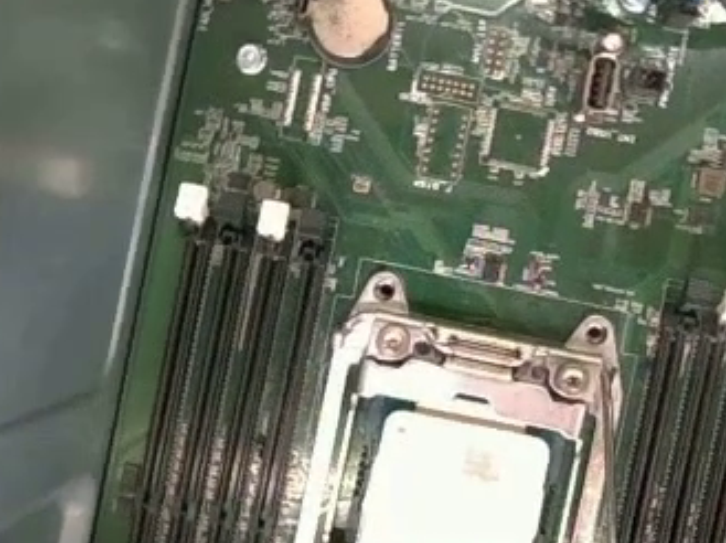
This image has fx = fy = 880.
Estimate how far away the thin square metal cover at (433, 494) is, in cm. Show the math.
Physical span ≈ 4.3 cm
Edges: (370, 480), (538, 517)
Span in pixels = √((538 - 370)² + (517 - 480)²) = 172 px
Distance = focal length × physical span / span in pixels = 880 × 4.3 / 172 = 22.0 cm
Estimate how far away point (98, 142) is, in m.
0.190
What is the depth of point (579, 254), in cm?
22.7
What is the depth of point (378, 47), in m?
0.225
